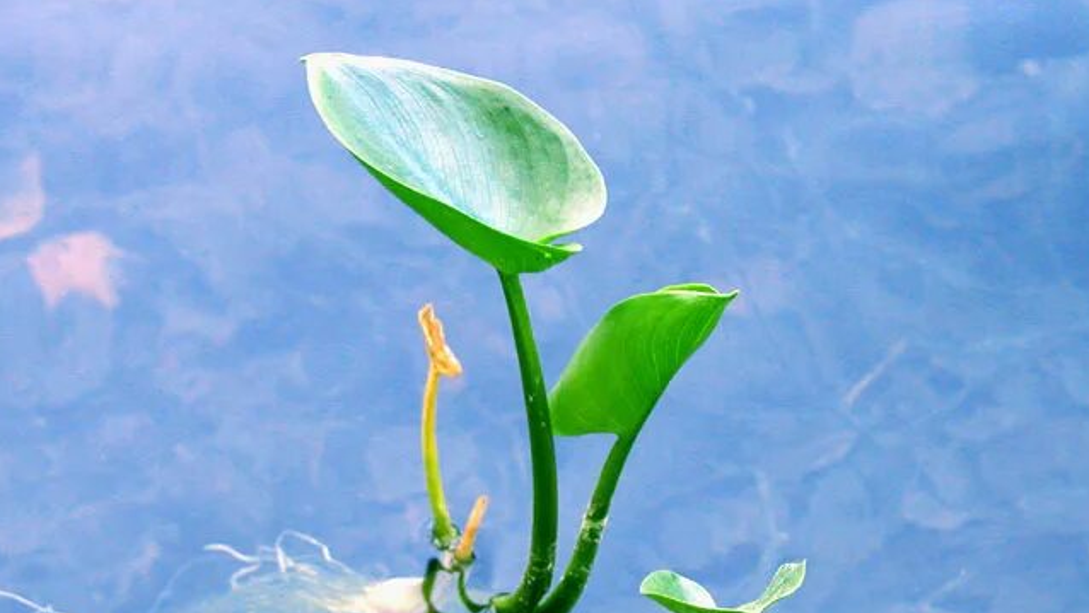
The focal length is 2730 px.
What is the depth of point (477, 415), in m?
0.711
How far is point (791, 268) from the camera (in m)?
0.757
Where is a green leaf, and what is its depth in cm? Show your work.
Location: (463, 156)
Edges: (306, 60), (586, 224)
Size in the image = sqrt((586 - 306)**2 + (224 - 60)**2) = 324 px
Actual size ~ 7.2 cm
Distance = focal length * actual size / size in the image = 2730 * 7.2 / 324 = 60.7 cm
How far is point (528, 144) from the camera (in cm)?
60.9
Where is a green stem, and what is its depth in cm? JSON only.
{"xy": [538, 461], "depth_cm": 62.6}
